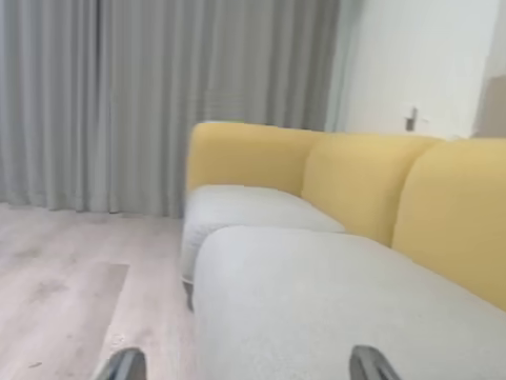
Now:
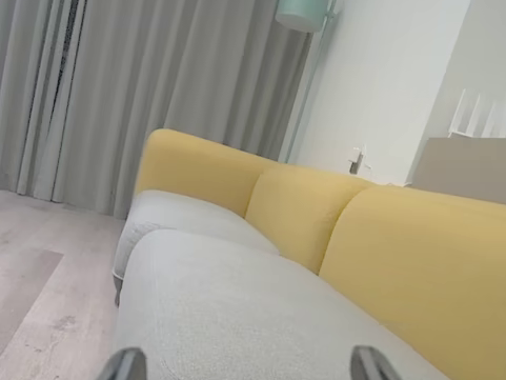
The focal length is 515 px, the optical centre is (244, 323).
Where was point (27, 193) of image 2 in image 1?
[86, 208]
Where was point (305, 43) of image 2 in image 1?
[335, 3]
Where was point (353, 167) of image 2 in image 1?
[410, 124]
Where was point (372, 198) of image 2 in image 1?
[439, 156]
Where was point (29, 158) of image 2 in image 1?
[81, 174]
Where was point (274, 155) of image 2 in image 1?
[320, 126]
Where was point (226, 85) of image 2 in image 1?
[261, 63]
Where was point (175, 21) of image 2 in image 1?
[199, 8]
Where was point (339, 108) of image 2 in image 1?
[383, 64]
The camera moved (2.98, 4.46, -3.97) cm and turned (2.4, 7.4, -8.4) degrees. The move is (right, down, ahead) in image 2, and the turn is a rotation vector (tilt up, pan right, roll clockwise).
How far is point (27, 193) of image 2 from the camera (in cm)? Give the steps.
Match in image 1: (86, 208)
Lens distortion: small
Corrected for the turn = (86, 208) rotated by (-2.4, -7.4, 8.4) degrees = (30, 198)
Disparity in y = 198 - 193 = 5 px, too small to triangulate
Estimated depth ≈ 339.6 cm
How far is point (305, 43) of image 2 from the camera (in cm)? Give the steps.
Match in image 1: (335, 3)
Lens distortion: too large to triangulate
Estimated depth ≈ 349.3 cm
